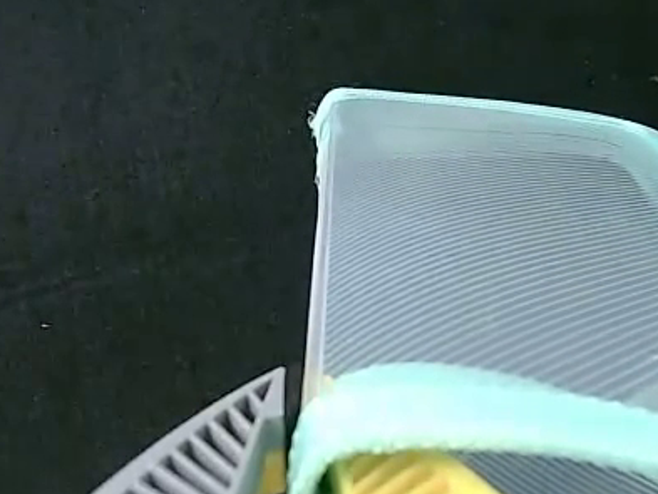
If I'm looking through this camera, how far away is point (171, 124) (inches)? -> Approx. 11.5 in
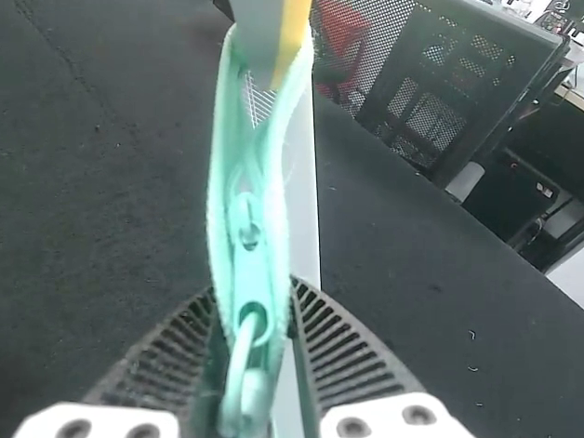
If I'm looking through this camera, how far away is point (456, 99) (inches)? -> Approx. 25.4 in
